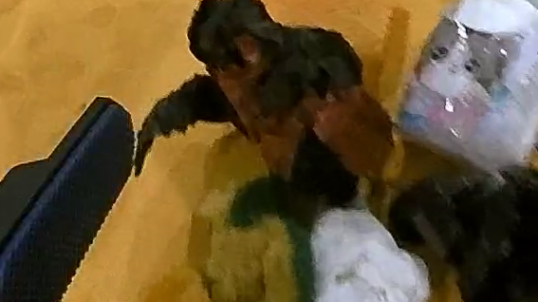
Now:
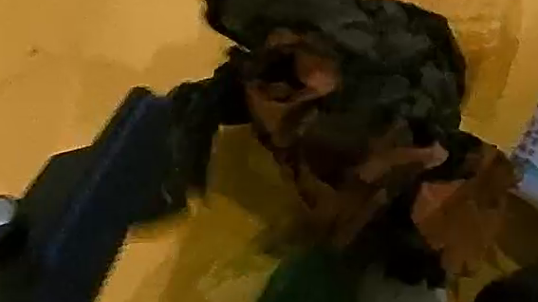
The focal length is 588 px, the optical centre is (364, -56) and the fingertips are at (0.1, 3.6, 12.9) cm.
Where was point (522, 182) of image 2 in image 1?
[402, 125]
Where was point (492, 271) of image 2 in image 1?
[398, 188]
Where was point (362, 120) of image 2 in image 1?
[284, 86]
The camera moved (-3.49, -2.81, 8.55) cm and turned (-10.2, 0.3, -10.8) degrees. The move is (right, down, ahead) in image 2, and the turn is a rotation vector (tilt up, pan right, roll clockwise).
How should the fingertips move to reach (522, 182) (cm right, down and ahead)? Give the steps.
In image 1: (402, 125)
Lens distortion: large, but it has little effect on this depth
Corrected for the turn = (402, 125) rotated by (10.2, -0.3, 10.8) degrees = (374, 19)
Parallax in y = 19 - 182 = -163 px
Pixels from centre = 19 - (-56) = 75 px
Depth = (focal length * move down - pixels from centre * move ahead) / parallax = (588 * (-2.81) - 75 * 8.55) / (-163) = (-1652.28 - 641.25) / (-163) = -2293.53 / (-163) = 14.1 cm
Right of the camera ~ 4.1 cm
Down from the camera ~ 6.2 cm
Offset = (right, down, depth) - fingertips = (4.1, 6.2, 14.1) - (0.1, 3.6, 12.9) = (4.0, 2.6, 1.2) cm
Would closing now pinch that exact spot? no
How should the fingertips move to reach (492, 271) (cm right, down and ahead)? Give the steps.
In image 1: (398, 188)
Lens distortion: too large to triangulate
Estimated depth ~ 13.6 cm
Right of the camera ~ 3.4 cm
Down from the camera ~ 8.7 cm
Offset = (right, down, depth) - fingertips = (3.4, 8.7, 13.6) - (0.1, 3.6, 12.9) = (3.3, 5.1, 0.7) cm
Would closing now pinch that exact spot? no
